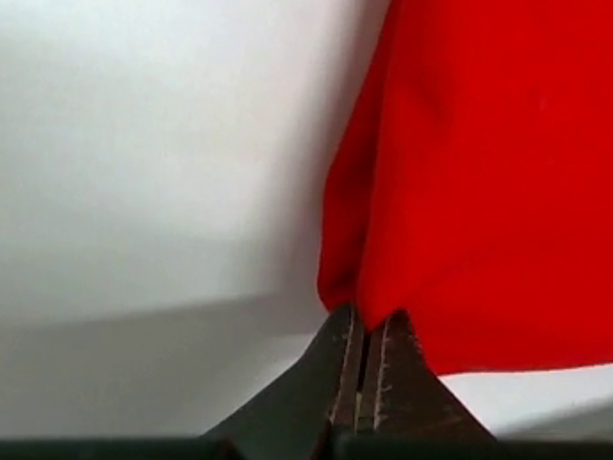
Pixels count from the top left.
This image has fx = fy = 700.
How far does the camera sit from the spot at pixel column 492, row 161?
Somewhere near 0.169 m.
For this image, determine the depth of the spot at pixel column 335, row 345.
It's about 0.116 m away.
i need the depth for the spot at pixel column 510, row 451
It's roughly 0.033 m from the lens.
Which is nearest the camera out of the spot at pixel column 187, row 202 and the spot at pixel column 596, row 116?
The spot at pixel column 187, row 202 sits closer.
What's the as-the-crow-flies distance from the spot at pixel column 335, row 345 to the spot at pixel column 187, row 202?
They're about 0.044 m apart.
